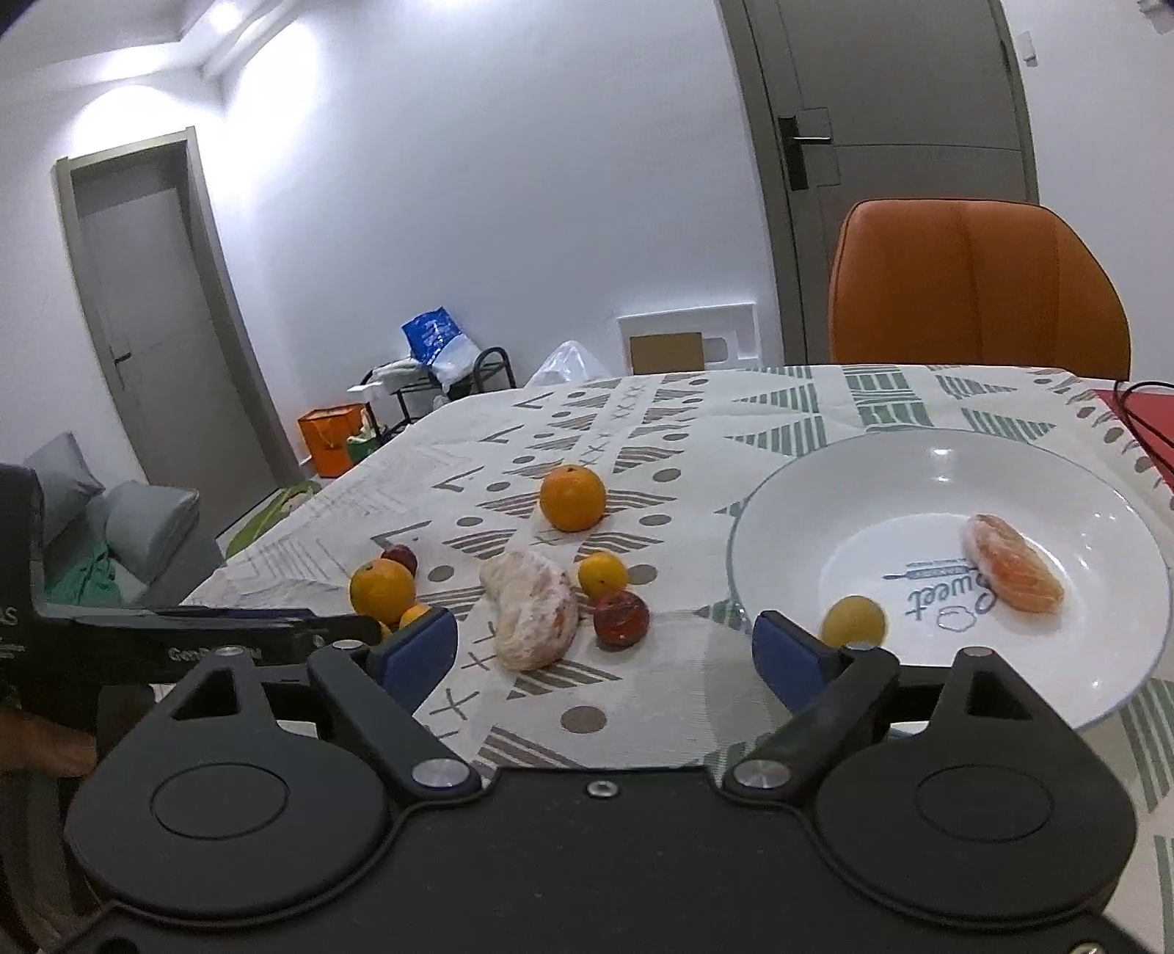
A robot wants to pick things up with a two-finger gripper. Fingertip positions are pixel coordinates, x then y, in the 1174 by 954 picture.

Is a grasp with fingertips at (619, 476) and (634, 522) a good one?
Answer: No

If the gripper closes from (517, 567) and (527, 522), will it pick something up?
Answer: No

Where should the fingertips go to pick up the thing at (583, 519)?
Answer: [[512, 525], [640, 494]]

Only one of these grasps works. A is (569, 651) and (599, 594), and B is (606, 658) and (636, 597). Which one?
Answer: B

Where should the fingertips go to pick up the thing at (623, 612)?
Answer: [[594, 672], [650, 586]]

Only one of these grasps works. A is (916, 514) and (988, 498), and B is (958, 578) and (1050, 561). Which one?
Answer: B

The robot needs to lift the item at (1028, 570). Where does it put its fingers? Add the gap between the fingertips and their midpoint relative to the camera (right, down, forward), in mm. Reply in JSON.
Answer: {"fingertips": [[963, 583], [1040, 552]], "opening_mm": 52, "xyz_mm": [188, 39, 205]}

